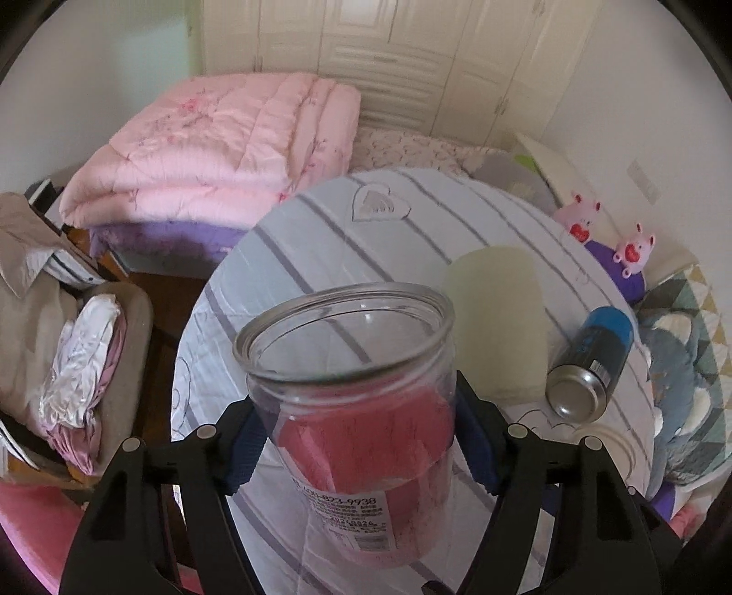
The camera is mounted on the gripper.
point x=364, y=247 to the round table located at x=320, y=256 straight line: 4.1 centimetres.
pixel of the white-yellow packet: Not in this picture.
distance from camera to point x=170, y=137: 57.5 centimetres.
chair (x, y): x=130, y=343
